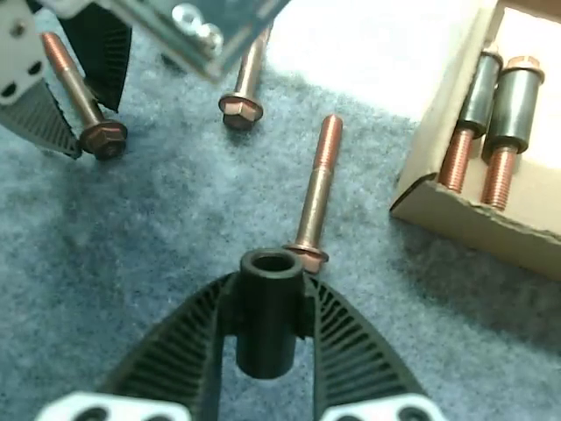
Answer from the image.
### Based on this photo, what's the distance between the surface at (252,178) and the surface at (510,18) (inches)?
Around 6.2 inches

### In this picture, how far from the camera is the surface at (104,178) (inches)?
Around 7.0 inches

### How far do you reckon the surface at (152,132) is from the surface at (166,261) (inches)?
Around 2.4 inches

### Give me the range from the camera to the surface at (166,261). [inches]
Around 6.6 inches

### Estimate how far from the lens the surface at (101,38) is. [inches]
Around 5.8 inches

